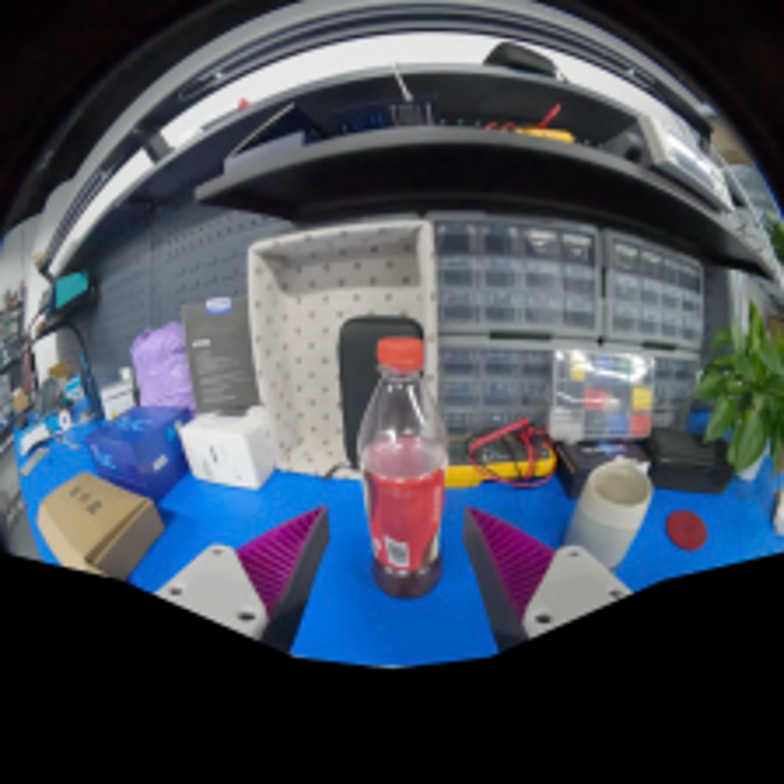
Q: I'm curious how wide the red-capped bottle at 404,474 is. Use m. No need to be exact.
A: roughly 0.06 meters
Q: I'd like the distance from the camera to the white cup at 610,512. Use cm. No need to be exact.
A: roughly 21 centimeters
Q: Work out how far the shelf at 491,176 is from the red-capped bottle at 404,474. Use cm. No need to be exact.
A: roughly 42 centimeters
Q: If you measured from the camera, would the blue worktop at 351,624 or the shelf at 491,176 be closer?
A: the blue worktop
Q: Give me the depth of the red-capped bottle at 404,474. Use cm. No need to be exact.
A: roughly 20 centimeters
